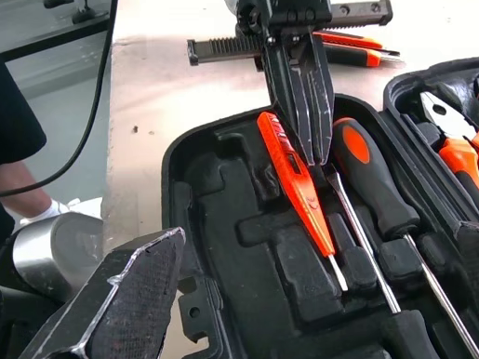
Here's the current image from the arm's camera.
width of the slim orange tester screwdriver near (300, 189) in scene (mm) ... 15
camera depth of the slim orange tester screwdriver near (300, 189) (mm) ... 194
